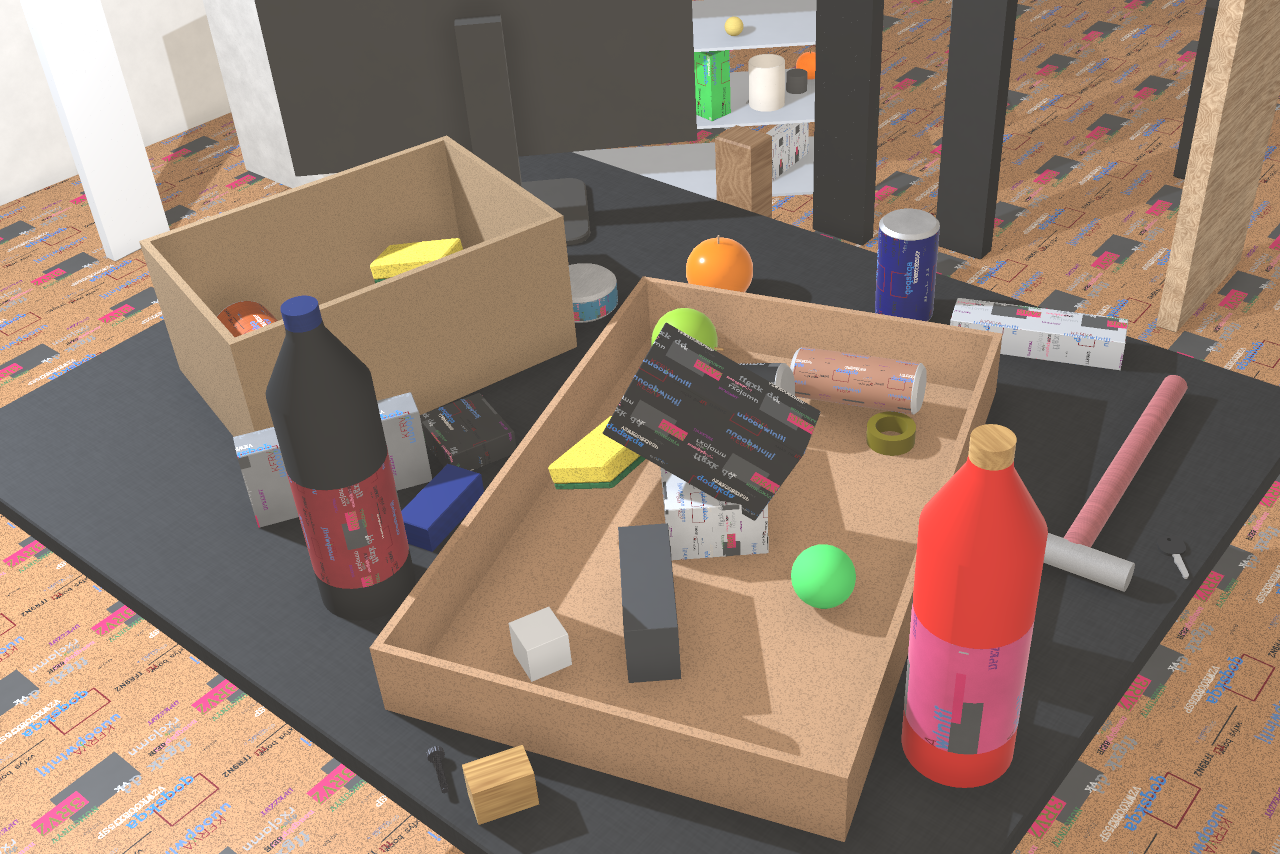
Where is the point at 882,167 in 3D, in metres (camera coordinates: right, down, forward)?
(0.596, -0.638, 3.436)

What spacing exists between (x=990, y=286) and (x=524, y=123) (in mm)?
1510

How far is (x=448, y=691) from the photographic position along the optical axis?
113.3cm

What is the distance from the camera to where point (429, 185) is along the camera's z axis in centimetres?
168.2

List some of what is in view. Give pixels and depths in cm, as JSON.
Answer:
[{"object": "monitor", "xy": [481, 81], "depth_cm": 170.0}, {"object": "ball", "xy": [823, 576], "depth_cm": 120.8}]

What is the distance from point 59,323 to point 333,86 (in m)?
1.66

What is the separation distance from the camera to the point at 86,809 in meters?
2.02

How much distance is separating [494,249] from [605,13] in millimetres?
399

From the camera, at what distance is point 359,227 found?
1.65 metres

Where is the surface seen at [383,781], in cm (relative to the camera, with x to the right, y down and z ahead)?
(-20.8, 28.8, 113.4)

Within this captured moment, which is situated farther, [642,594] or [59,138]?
[59,138]

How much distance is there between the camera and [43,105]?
3538mm

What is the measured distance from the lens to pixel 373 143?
1766 millimetres

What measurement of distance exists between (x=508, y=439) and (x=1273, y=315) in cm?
200.3

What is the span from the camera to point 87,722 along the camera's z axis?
2.16 meters

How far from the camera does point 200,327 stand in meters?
1.42

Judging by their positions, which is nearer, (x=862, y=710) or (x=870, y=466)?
(x=862, y=710)

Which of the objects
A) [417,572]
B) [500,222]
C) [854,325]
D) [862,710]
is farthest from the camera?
[500,222]
